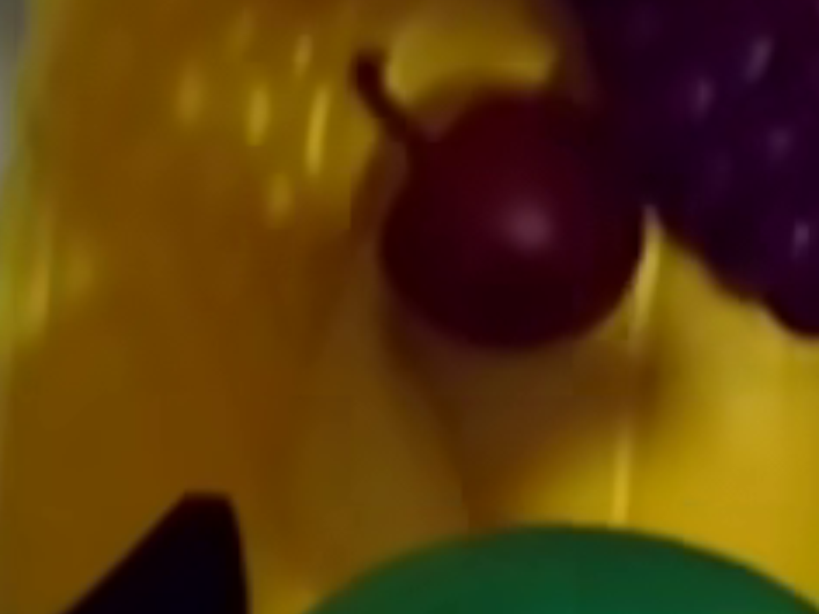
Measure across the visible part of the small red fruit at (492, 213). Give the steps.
Physical span ≈ 4.9 cm
Opposite edges: (476, 344), (508, 92)
Span in the image = √((508 - 476)² + (344 - 92)²) = 254 px
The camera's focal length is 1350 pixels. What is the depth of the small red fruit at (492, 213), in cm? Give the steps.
Distance = focal length × physical span / span in the image = 1350 × 4.9 / 254 = 26.0 cm
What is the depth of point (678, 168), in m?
0.244
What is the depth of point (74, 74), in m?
0.205
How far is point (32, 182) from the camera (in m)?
0.199
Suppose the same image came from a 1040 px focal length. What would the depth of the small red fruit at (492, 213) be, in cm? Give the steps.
Distance = focal length × physical span / span in the image = 1040 × 4.9 / 254 = 20.1 cm
